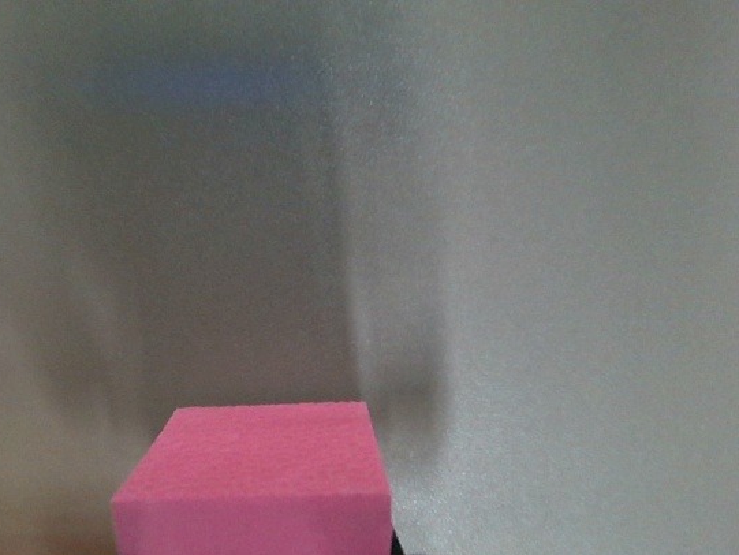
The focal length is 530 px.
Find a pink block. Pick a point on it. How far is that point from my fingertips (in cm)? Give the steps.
Where the fingertips would meet: at (270, 522), depth ≈ 16.4 cm
Pink block: at (254, 526), depth ≈ 10.5 cm
Ahead = object depth - fingertip depth = 10.5 - 16.4 = -5.9 cm
Right of the fingertips ≈ 0.1 cm
Down from the fingertips ≈ -2.1 cm
Total distance = √(ahead² + right² + down²) = √((-5.9)² + 0.1² + (-2.1)²) = 6.3 cm
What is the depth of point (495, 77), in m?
0.165
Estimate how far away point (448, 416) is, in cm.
17.4
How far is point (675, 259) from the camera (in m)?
0.167
